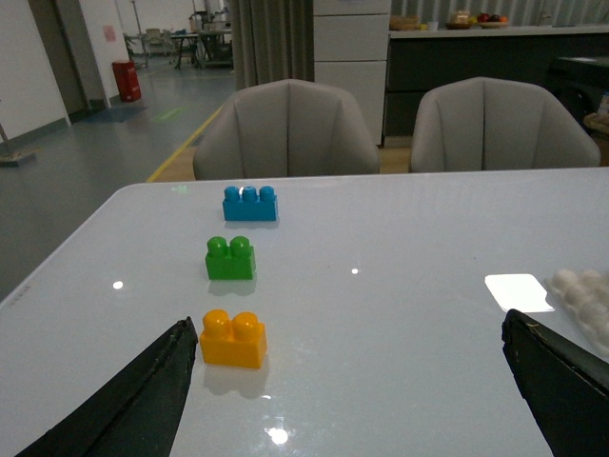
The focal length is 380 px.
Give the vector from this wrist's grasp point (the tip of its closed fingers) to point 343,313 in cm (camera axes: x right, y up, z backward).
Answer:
(4.1, -8.0, -38.1)

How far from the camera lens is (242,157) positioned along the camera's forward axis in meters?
1.016

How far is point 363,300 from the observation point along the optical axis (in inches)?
19.85

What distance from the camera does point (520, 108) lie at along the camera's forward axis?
1.006 m

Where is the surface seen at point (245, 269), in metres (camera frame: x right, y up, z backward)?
(-0.082, -0.050, -0.536)

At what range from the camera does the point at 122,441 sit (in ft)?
0.221

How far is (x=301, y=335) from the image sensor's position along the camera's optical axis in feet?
1.480

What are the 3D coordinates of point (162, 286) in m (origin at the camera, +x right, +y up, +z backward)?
(-0.204, -0.074, -0.544)

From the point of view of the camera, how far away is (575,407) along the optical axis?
0.076 meters

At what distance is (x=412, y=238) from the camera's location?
0.643 m

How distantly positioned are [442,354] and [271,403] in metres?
0.194

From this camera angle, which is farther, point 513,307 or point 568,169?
point 568,169

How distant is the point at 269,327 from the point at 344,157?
2.024ft

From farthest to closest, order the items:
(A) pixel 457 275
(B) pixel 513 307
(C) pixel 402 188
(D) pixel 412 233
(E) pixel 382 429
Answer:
(C) pixel 402 188
(D) pixel 412 233
(A) pixel 457 275
(B) pixel 513 307
(E) pixel 382 429

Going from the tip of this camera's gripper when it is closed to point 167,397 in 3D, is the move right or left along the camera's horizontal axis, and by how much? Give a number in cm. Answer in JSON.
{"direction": "left", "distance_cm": 3.9}

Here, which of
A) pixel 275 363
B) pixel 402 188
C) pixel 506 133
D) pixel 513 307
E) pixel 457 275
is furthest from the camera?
pixel 506 133

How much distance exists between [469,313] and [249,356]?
276 mm

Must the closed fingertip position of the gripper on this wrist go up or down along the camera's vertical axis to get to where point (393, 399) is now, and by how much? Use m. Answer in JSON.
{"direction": "down", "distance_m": 0.142}

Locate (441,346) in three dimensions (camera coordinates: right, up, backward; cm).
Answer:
(15.6, -12.7, -43.1)

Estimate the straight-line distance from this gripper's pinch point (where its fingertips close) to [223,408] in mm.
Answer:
319

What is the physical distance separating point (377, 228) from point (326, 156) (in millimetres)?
394

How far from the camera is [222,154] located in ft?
3.243

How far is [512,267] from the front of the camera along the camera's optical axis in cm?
55.5

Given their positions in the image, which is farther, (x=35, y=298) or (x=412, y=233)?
(x=412, y=233)

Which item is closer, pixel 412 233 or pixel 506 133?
pixel 412 233

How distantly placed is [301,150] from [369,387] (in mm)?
732

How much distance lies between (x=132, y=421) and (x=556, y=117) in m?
1.198
